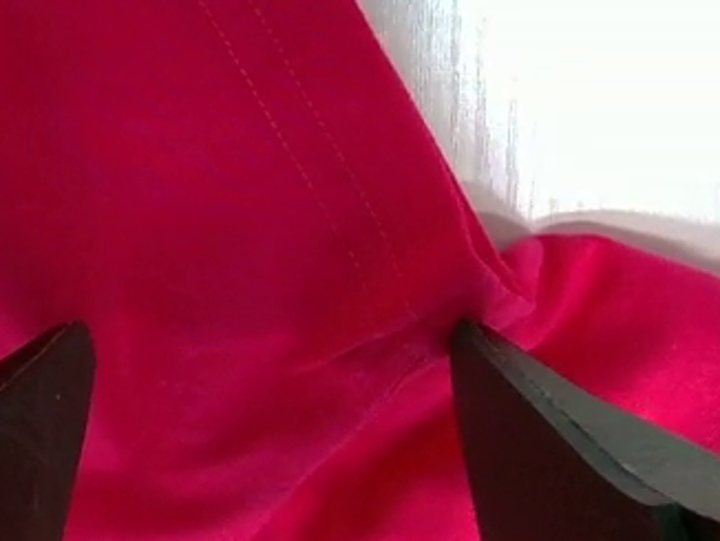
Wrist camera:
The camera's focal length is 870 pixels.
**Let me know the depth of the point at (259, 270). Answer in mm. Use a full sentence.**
From where the picture was taken, the point at (259, 270) is about 145 millimeters away.

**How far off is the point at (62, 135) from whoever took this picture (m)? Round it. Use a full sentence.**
The camera sees the point at (62, 135) at a depth of 0.13 meters.

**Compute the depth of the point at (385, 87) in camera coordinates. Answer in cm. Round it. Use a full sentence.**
The camera is separated from the point at (385, 87) by 14 centimeters.

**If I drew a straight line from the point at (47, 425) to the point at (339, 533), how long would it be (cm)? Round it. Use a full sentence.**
As the crow flies, the point at (47, 425) to the point at (339, 533) is 7 centimeters.

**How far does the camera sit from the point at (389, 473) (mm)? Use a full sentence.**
The depth of the point at (389, 473) is 165 millimeters.

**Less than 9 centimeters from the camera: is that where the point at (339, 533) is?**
No.

